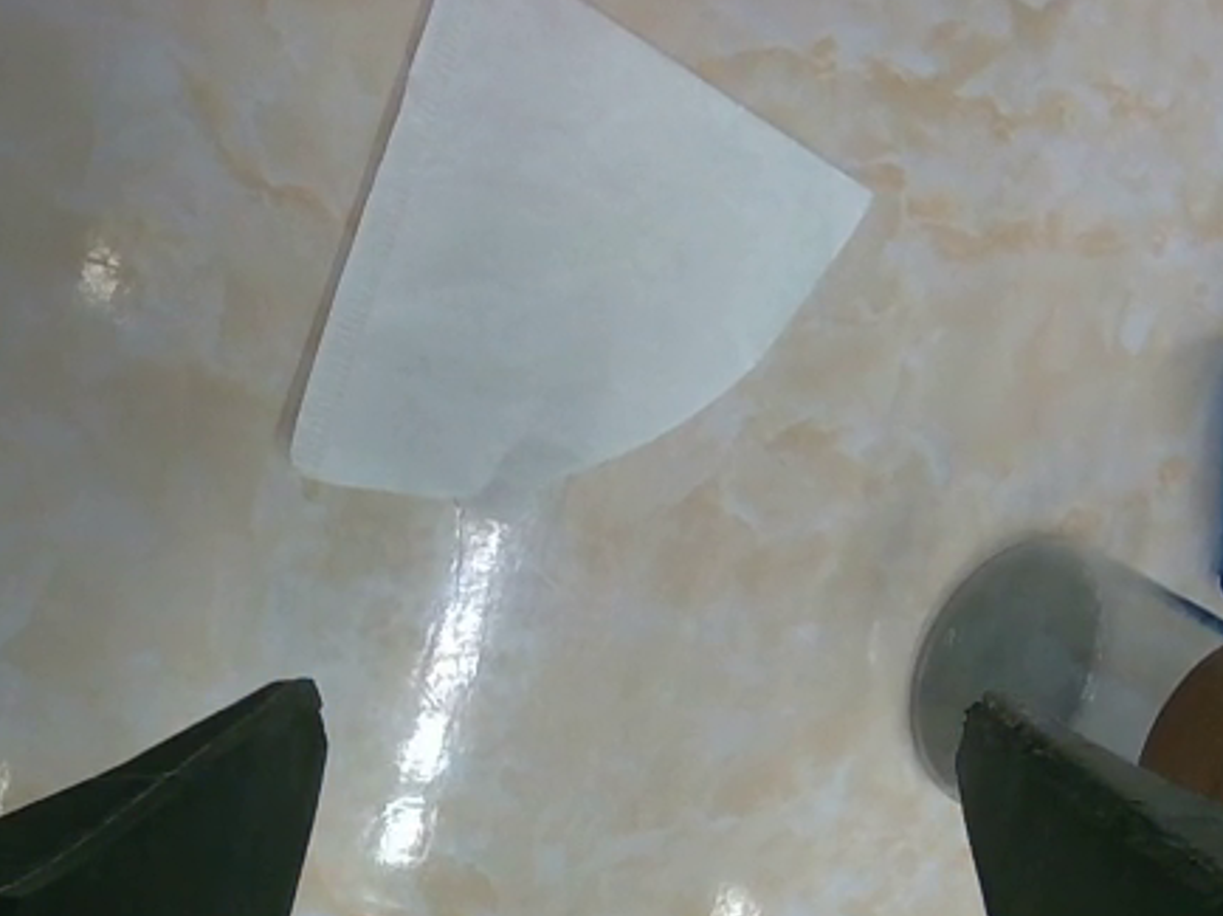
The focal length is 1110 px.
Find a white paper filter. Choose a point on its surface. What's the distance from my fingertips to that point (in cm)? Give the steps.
Where the fingertips would meet: at (633, 718), depth ~ 14.9 cm
White paper filter: at (590, 238), depth ~ 24.8 cm
Forward = object depth - fingertip depth = 24.8 - 14.9 = 9.9 cm
Right of the fingertips ~ -0.9 cm
Down from the fingertips ~ -9.6 cm
Total distance = sqrt(forward**2 + right**2 + down**2) = sqrt(9.9**2 + (-0.9)**2 + (-9.6)**2) = 13.8 cm
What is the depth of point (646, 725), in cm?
29.2
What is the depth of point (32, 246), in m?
0.198
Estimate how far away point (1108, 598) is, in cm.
35.3
